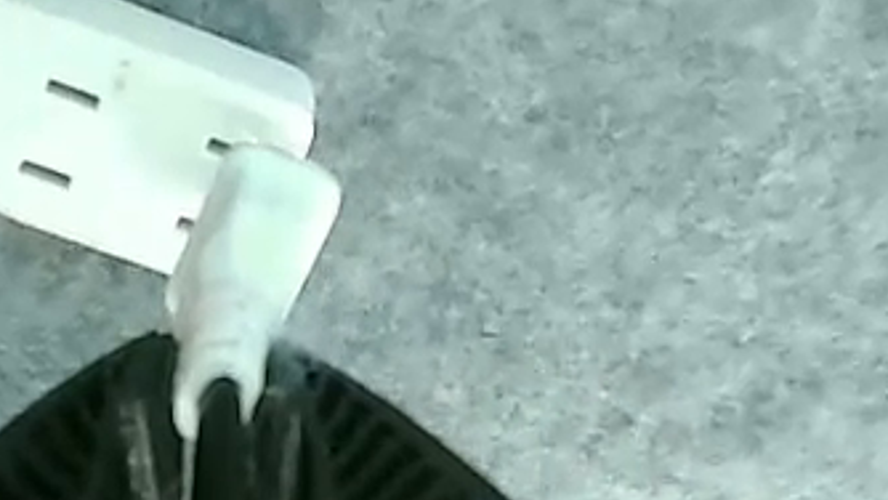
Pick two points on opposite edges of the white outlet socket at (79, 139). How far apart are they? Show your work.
True span ≈ 3.3 cm
Endpoints: (45, 233), (131, 4)
Span in pixels = √((131 - 45)² + (233 - 4)²) = 245 px
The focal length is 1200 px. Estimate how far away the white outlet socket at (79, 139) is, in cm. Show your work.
Depth = focal length × true span / span in pixels = 1200 × 3.3 / 245 = 16.2 cm
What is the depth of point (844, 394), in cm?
19.2
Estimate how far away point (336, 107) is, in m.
0.17
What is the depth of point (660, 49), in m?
0.17
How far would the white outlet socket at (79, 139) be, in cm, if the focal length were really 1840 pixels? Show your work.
Depth = focal length × true span / span in pixels = 1840 × 3.3 / 245 = 24.8 cm
